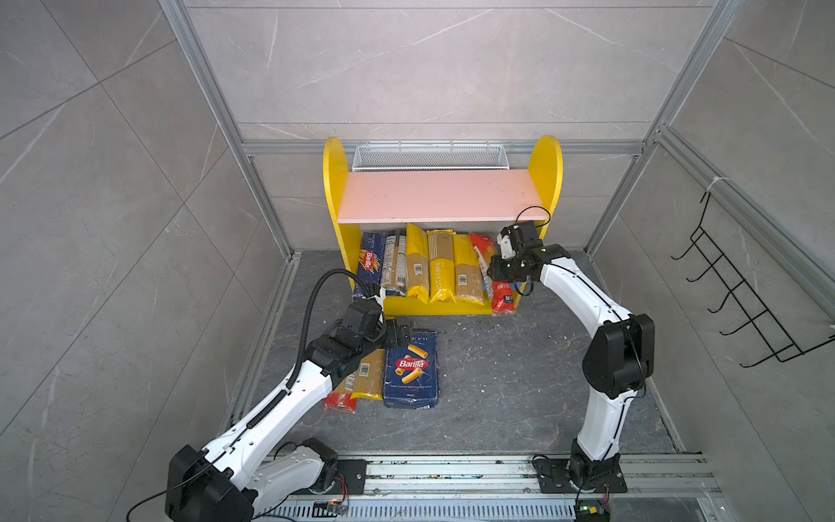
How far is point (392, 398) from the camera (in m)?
0.804
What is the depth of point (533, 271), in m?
0.684
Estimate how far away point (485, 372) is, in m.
0.920
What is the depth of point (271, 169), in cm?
100.3
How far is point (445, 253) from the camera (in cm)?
99.5
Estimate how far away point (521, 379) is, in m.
0.907
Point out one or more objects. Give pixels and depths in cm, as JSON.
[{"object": "yellow Pastatime spaghetti bag", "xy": [442, 243], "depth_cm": 102.3}, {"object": "aluminium base rail", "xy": [395, 481], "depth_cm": 76.0}]
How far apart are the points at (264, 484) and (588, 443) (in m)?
0.598
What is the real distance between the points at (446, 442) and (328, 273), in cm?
53.1
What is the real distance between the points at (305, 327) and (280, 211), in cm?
74.3
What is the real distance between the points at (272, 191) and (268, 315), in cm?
42.5
